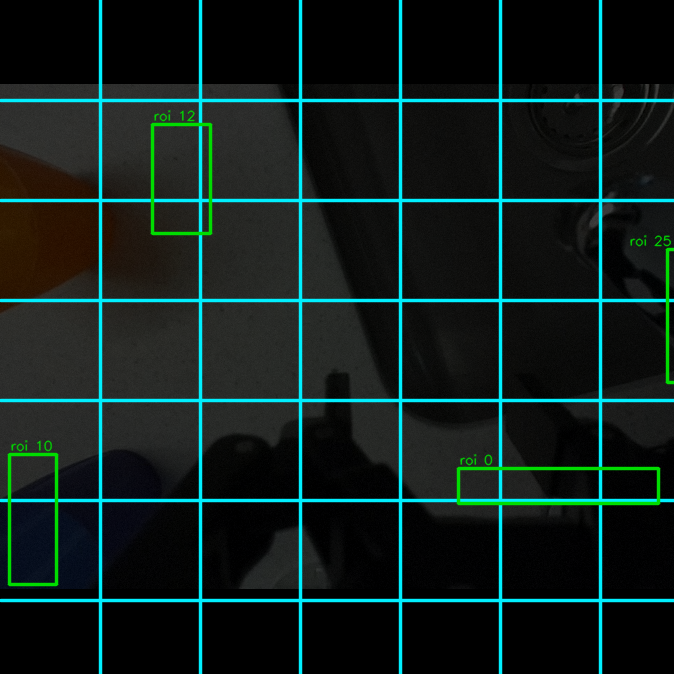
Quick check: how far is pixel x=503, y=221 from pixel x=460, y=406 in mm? They're about 162 millimeters apart.
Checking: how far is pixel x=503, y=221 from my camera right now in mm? About 407 millimeters from the camera.
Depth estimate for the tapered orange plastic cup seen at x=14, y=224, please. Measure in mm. Roughly 288 millimeters.
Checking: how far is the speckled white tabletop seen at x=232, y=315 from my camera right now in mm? Its depth is about 295 millimeters.
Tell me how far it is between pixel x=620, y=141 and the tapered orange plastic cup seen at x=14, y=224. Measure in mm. Straight line: 417 millimeters.
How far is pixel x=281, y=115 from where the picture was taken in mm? Depth: 265 millimeters.
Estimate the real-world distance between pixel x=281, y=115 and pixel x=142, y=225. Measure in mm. Roughly 99 millimeters.
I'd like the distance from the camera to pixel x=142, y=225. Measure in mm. Somewhere near 289 millimeters.
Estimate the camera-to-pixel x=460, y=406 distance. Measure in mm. 337 millimeters, roughly.
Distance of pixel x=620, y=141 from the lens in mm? 392 millimeters.
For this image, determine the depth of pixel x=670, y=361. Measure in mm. Estimated at 342 millimeters.
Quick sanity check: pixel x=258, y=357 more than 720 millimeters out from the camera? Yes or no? no
